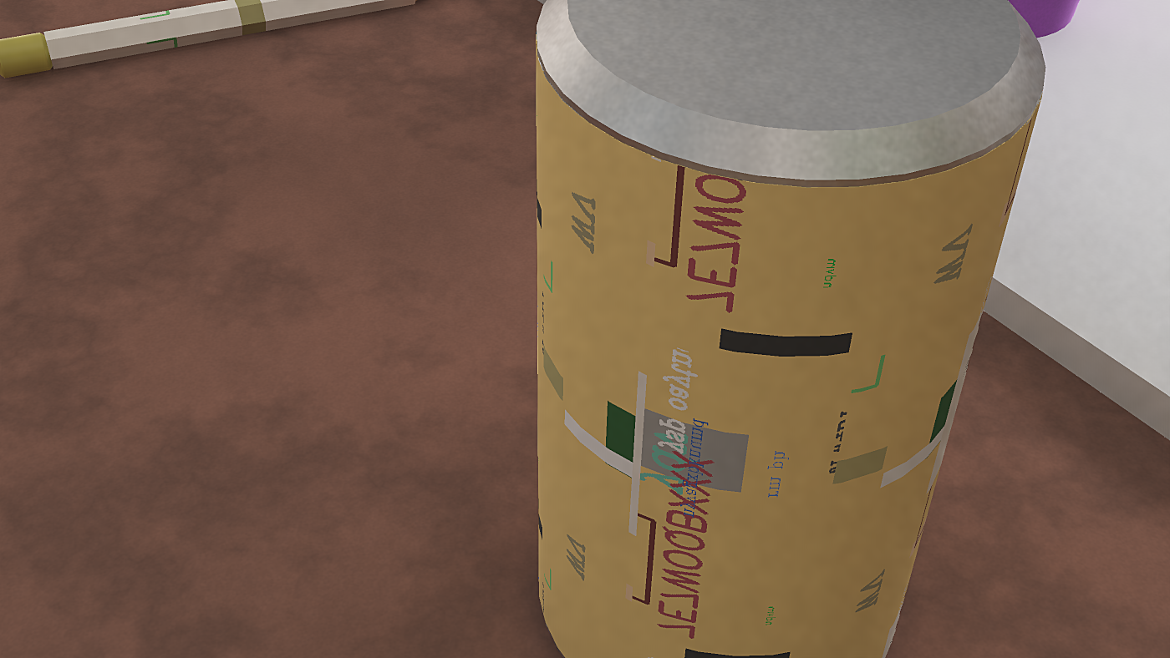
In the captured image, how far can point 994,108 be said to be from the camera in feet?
0.538

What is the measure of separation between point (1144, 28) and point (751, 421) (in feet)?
0.932

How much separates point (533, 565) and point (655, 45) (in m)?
0.124

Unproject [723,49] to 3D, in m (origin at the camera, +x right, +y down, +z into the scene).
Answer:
(0.017, -0.034, 0.170)

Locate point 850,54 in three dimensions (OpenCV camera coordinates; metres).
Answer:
(0.033, -0.034, 0.170)

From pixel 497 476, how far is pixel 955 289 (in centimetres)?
12.8

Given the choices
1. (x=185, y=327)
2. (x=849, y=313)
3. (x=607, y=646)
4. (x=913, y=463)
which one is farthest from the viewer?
(x=185, y=327)

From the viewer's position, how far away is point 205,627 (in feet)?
0.825

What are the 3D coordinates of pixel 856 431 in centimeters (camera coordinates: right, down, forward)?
(3.6, 1.4, 18.5)

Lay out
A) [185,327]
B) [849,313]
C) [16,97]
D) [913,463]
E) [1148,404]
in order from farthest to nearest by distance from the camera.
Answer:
1. [16,97]
2. [185,327]
3. [1148,404]
4. [913,463]
5. [849,313]

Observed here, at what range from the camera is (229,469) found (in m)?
0.281

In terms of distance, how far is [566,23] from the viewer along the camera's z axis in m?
0.175

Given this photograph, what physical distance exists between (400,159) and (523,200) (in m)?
0.038

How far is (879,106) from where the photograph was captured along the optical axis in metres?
0.161

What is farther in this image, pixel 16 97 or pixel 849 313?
pixel 16 97

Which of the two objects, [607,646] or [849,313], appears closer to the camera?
[849,313]

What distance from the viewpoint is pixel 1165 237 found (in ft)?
1.080

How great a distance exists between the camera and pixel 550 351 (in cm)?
20.2

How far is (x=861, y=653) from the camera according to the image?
0.228 meters

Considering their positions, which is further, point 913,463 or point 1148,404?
point 1148,404

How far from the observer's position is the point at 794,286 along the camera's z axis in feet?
0.546

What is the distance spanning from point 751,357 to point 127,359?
179 millimetres

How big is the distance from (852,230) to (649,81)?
0.030 m
